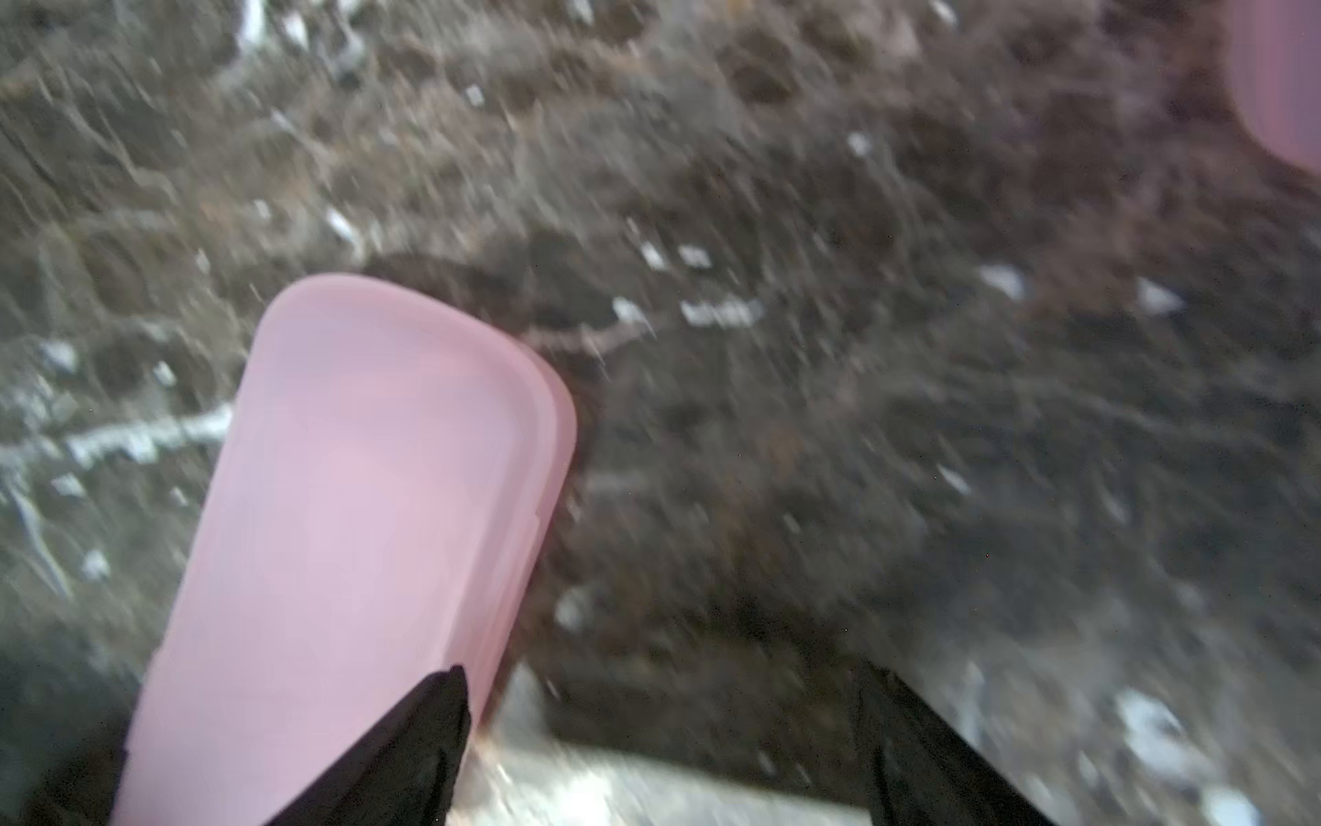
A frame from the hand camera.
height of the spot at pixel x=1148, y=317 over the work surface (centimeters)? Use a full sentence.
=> Relative to the work surface, the height of the spot at pixel x=1148, y=317 is 0.0 centimetres.
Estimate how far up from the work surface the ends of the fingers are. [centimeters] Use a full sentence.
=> The fingertips are 1.6 centimetres off the work surface.
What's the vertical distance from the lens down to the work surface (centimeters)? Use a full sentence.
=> The lens's height over the work surface is 10.9 centimetres.
